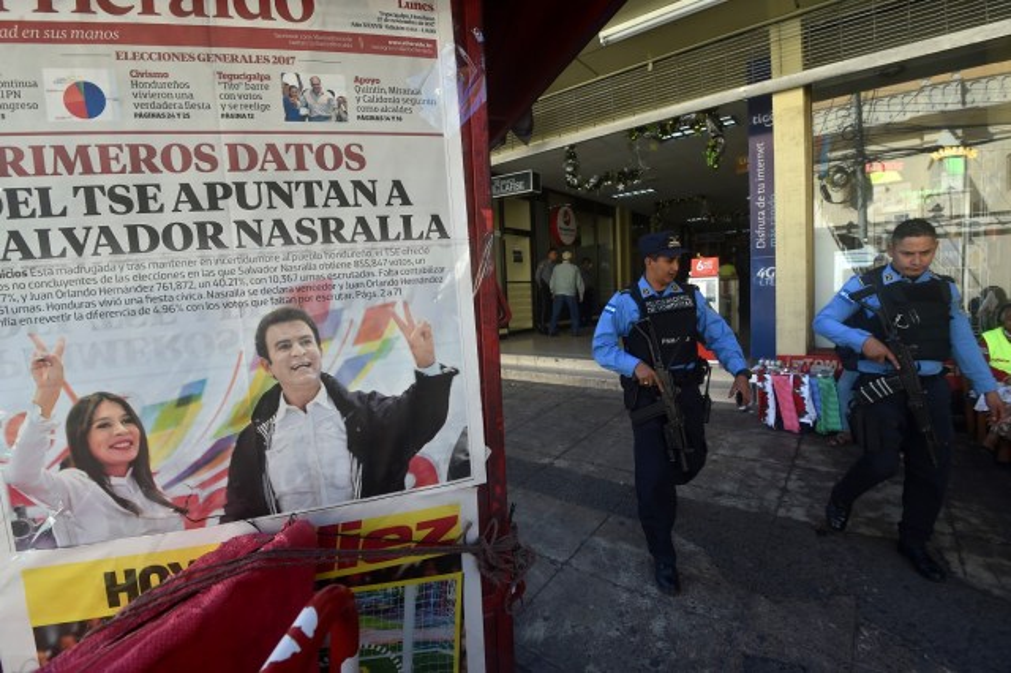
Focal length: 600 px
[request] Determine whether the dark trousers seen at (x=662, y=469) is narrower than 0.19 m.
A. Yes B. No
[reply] B
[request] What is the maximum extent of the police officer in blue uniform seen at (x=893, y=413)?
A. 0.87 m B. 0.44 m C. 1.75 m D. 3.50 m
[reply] C
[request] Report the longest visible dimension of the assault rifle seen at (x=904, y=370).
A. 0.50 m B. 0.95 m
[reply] B
